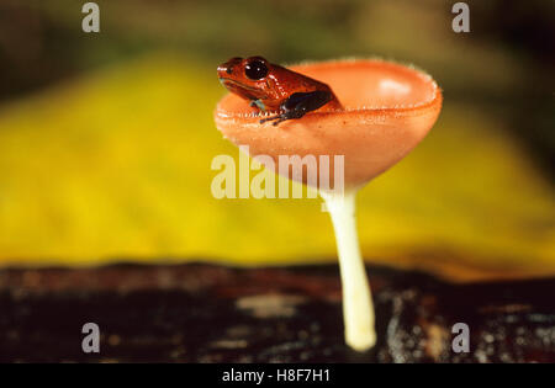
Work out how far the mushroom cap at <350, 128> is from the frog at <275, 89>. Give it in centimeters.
1.2 centimeters
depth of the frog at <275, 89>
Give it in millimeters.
132 millimeters
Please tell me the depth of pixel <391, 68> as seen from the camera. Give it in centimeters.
14.9 centimeters
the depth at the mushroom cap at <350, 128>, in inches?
5.1 inches
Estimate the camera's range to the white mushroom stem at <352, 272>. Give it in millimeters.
149 millimeters
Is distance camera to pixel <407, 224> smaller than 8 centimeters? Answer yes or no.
no
